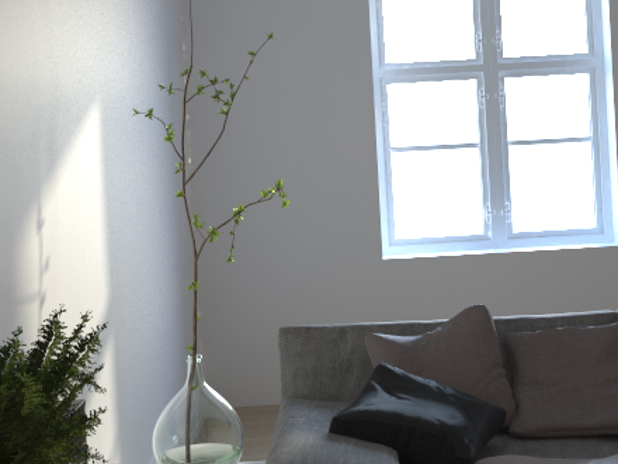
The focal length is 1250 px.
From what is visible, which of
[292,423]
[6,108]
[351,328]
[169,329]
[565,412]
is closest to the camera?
[6,108]

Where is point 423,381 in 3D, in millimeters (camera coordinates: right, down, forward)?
(330, 427, 3605)

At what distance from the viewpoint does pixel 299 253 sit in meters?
6.24

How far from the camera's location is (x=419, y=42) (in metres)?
6.38

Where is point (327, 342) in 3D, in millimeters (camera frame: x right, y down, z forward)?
(62, 346, 3979)

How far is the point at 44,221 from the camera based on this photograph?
3287mm

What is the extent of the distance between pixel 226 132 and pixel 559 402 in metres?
2.90

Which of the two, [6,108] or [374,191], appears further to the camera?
[374,191]

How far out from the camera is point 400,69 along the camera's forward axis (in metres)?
6.35

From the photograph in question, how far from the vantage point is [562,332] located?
3.88m

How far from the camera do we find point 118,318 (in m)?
4.24

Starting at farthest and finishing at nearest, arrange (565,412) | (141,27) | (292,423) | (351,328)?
(141,27) > (351,328) > (565,412) > (292,423)

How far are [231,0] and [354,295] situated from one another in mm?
1590

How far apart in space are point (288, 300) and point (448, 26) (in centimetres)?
163

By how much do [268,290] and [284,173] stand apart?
59 centimetres

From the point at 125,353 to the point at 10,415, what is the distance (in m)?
2.33

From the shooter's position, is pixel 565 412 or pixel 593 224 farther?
pixel 593 224

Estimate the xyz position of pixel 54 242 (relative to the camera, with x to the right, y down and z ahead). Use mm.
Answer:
(-677, 25, 3386)

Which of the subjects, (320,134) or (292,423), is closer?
(292,423)

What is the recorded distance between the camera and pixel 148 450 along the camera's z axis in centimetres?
471

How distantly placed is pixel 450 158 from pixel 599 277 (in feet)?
3.19

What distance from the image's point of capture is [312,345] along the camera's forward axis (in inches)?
157

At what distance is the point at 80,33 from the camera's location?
12.5 ft
